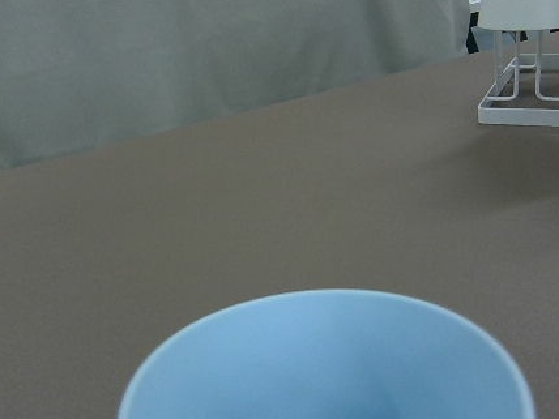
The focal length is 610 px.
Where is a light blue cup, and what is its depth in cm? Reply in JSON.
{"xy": [331, 394], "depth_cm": 17.8}
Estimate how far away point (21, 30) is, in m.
1.119
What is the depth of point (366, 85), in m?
0.645
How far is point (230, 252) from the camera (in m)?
0.413
